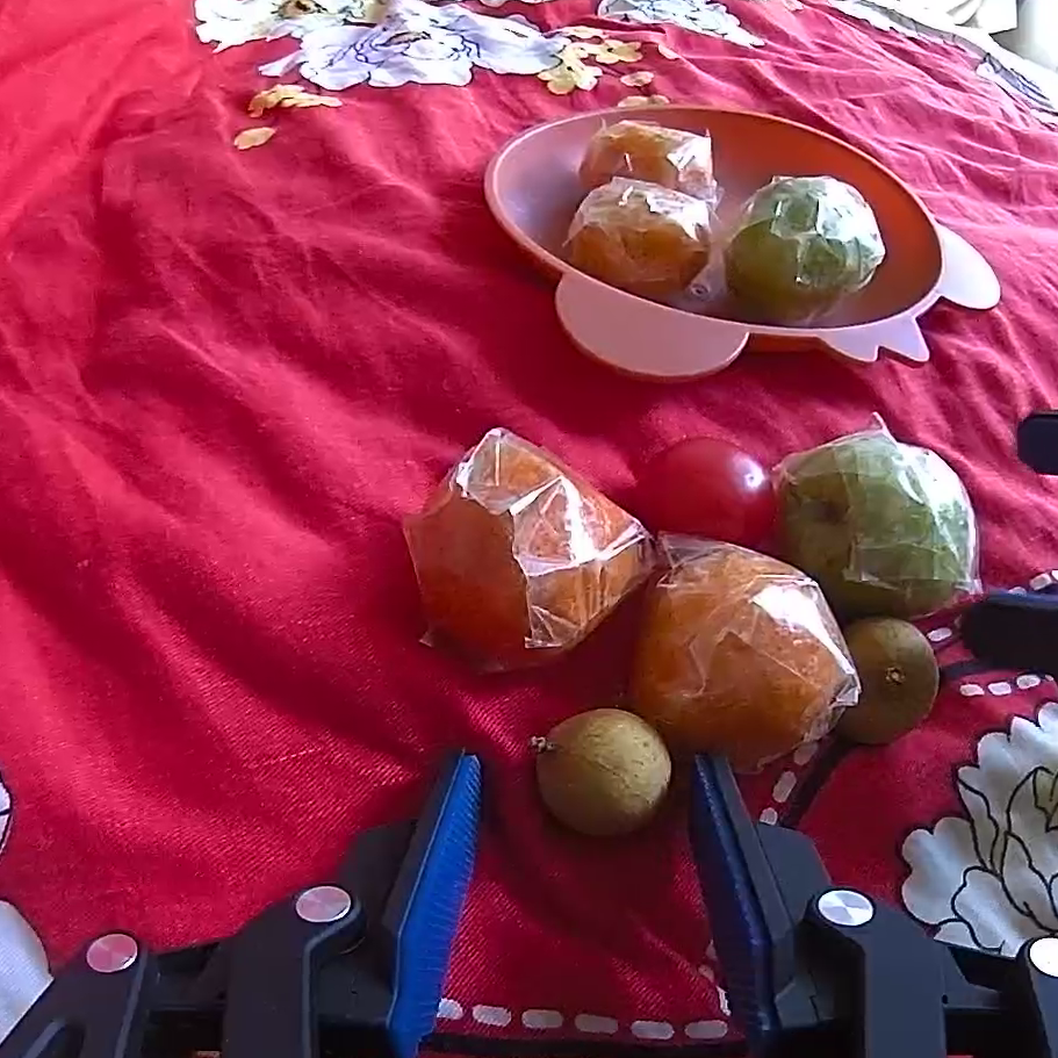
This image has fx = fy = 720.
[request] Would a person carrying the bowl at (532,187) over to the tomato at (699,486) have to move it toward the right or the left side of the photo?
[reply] right
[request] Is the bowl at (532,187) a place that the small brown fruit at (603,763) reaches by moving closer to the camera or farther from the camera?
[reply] farther
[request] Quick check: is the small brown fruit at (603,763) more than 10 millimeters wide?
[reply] Yep.
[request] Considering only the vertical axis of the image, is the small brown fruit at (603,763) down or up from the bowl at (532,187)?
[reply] down
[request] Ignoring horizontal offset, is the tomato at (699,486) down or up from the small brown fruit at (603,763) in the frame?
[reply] up
